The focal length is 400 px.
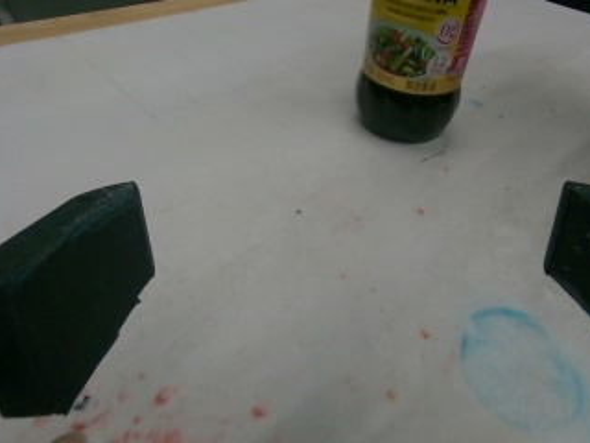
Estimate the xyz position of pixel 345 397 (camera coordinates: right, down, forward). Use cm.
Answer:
(1.7, 6.0, 13.3)

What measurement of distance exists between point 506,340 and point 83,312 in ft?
0.478

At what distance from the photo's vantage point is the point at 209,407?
5.15 inches

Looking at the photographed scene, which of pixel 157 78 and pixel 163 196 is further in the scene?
pixel 157 78

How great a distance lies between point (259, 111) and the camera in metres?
0.266

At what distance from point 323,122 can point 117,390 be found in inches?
7.44

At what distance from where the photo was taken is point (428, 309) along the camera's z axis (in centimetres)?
15.9

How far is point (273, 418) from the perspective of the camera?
5.05 inches

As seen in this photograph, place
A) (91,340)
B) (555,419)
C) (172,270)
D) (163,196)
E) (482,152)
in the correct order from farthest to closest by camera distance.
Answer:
1. (482,152)
2. (163,196)
3. (172,270)
4. (555,419)
5. (91,340)

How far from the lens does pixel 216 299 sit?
160mm

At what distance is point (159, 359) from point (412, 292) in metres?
0.101

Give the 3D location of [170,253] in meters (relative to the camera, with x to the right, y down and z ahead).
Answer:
(-0.053, 0.014, 0.176)

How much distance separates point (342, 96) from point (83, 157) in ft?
0.557

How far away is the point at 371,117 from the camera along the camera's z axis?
24.2 cm

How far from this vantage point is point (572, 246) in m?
0.074

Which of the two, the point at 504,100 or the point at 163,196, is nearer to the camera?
the point at 163,196

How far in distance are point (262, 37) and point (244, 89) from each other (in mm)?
103

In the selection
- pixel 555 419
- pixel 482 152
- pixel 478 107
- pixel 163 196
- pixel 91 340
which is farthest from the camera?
pixel 478 107

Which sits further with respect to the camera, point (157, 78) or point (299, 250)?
point (157, 78)

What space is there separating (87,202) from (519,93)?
0.332 metres

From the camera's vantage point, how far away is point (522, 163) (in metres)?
0.235

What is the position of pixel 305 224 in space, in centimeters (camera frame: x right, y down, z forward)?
(0.5, 0.1, 19.2)

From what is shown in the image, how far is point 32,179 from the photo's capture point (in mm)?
209
